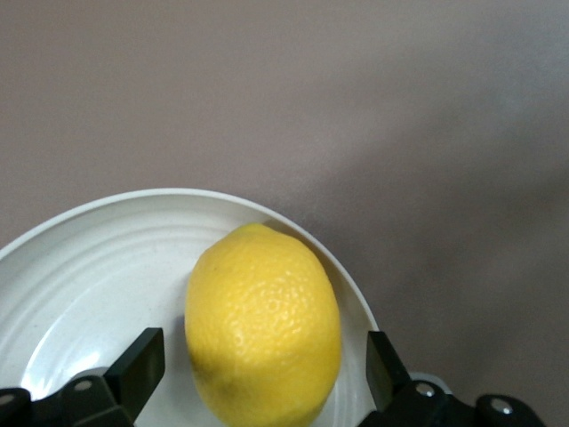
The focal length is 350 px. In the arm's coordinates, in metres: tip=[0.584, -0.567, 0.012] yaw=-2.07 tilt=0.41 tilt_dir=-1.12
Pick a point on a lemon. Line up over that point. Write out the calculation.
Lemon: pixel (263, 316)
Spot straight below the gripper: (265, 347)
Gap right in the picture ≈ -0.009 m
Gap up in the picture ≈ 0.015 m
Picture right, in the arm's axes = (cos(yaw), sin(yaw)) = (cos(-2.07), sin(-2.07)) = (-0.479, -0.878)
Picture up, in the arm's axes = (-sin(yaw), cos(yaw)) = (0.878, -0.479)
Move = gap right × picture right + gap up × picture up = -0.009 × (-0.479, -0.878) + 0.015 × (0.878, -0.479) = (0.017, 0.001) m
Goal = tip + move = (0.584, -0.567) + (0.017, 0.001) = (0.601, -0.566) m
Length of the move = √(0.017² + 0.001²) = 0.017 m
Lined up already (within 0.02 m)? 0.017 < 0.02, so yes
